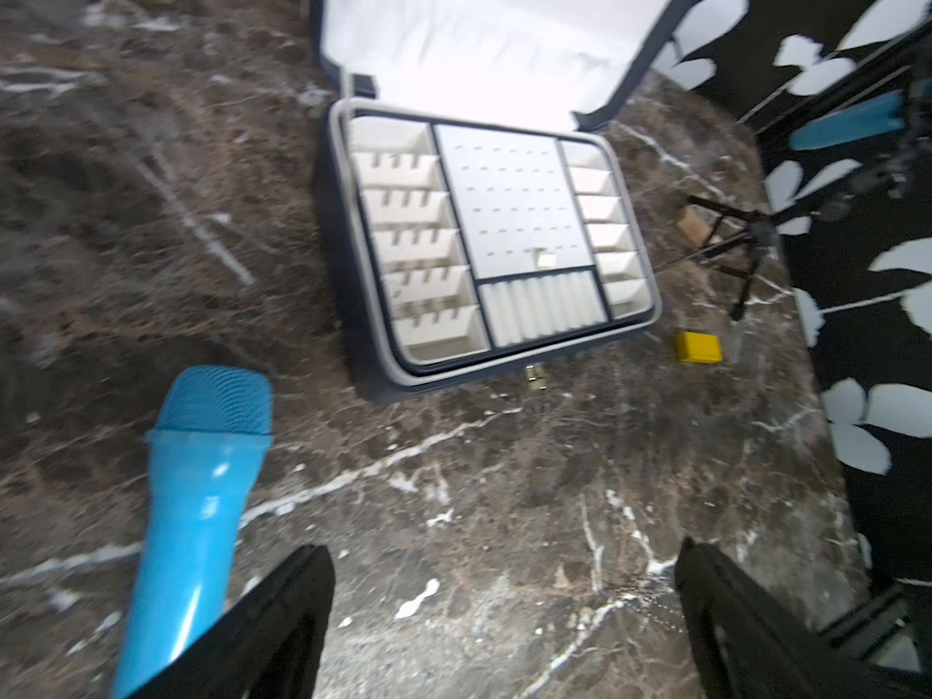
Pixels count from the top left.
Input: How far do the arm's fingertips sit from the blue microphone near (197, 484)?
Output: roughly 15.4 centimetres
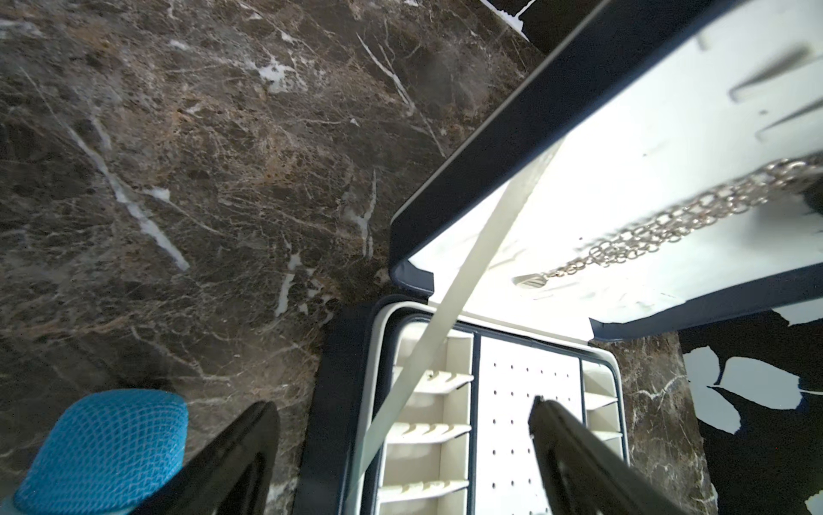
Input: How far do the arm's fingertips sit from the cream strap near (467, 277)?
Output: roughly 4.7 centimetres
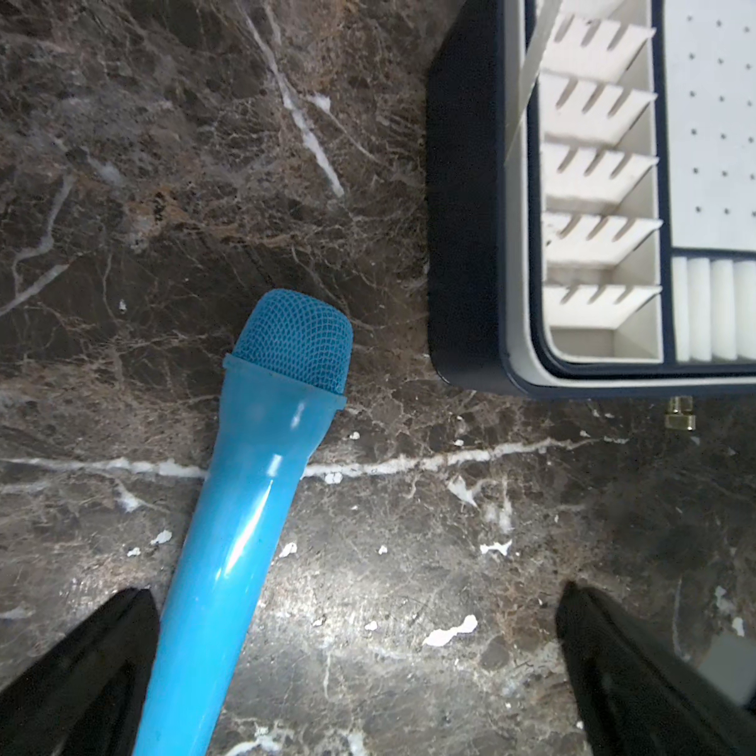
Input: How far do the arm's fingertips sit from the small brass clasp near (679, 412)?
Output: roughly 24.4 centimetres
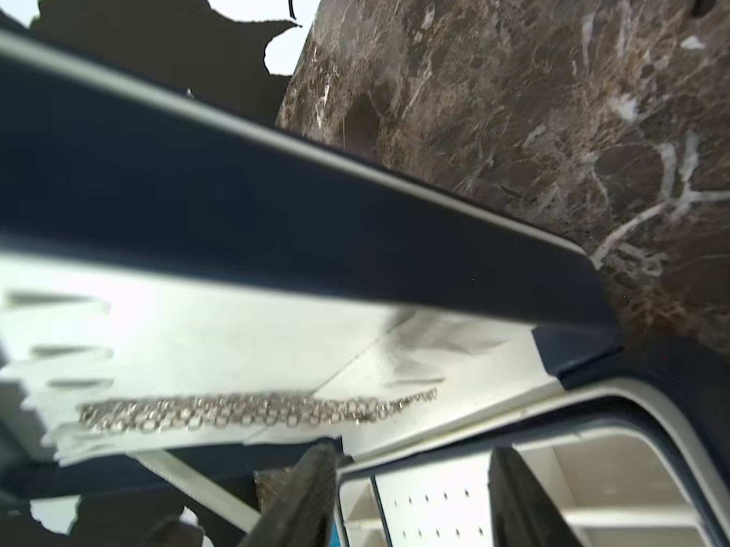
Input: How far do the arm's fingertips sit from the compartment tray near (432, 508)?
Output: roughly 10.4 centimetres
